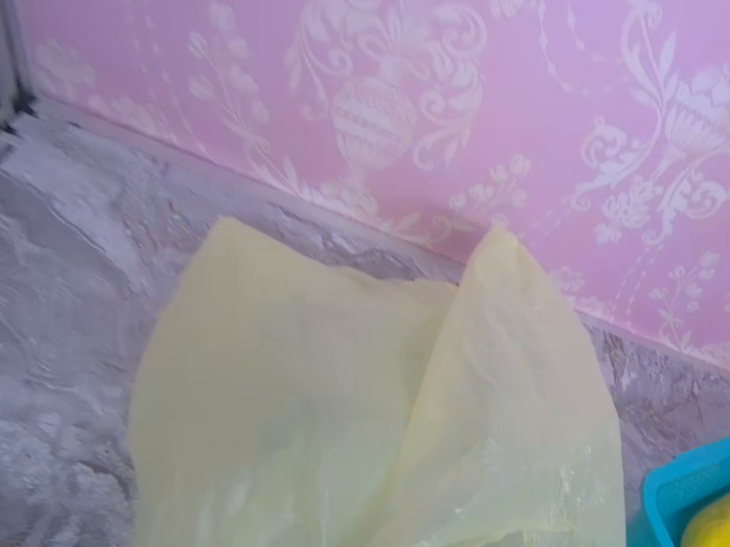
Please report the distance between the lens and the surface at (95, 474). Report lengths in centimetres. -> 38.0 cm
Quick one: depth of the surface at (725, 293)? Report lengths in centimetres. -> 54.9 cm
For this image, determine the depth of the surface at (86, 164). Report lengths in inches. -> 21.1 in
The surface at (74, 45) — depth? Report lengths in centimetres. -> 55.1 cm
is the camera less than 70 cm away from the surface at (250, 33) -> yes
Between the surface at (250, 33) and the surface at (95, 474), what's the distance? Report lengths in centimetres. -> 35.2 cm
